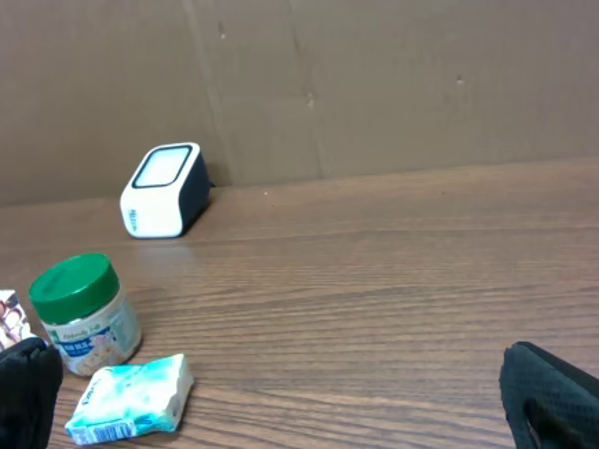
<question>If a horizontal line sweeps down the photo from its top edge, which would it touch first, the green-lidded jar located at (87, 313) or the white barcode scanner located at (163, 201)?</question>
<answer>The white barcode scanner.</answer>
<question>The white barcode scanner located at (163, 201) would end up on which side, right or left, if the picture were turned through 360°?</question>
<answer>Left.</answer>
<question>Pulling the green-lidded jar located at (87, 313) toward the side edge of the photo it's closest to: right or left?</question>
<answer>Left.</answer>
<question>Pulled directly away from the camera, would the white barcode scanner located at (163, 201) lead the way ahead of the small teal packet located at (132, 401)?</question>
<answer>Yes.</answer>
